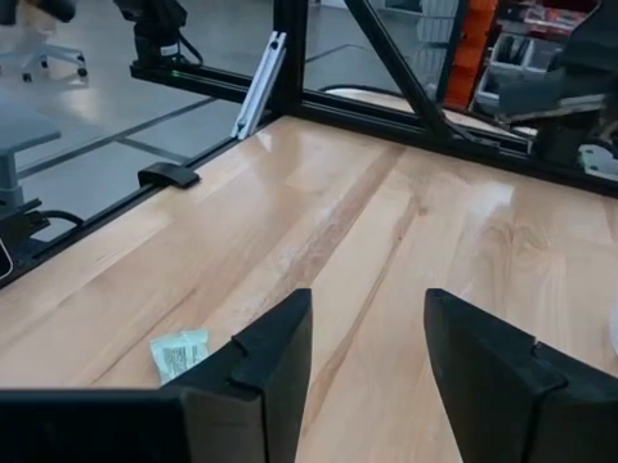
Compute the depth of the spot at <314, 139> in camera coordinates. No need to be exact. Roughly 0.54 m from the viewpoint.
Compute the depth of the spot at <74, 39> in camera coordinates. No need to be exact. Roughly 3.41 m from the viewpoint.
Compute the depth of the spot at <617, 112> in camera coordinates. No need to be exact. Roughly 0.20 m from the viewpoint.
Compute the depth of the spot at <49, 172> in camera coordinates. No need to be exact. Roughly 1.85 m from the viewpoint.
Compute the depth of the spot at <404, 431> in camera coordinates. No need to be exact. Roughly 0.22 m from the viewpoint.
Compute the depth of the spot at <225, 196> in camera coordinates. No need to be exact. Roughly 0.41 m from the viewpoint.
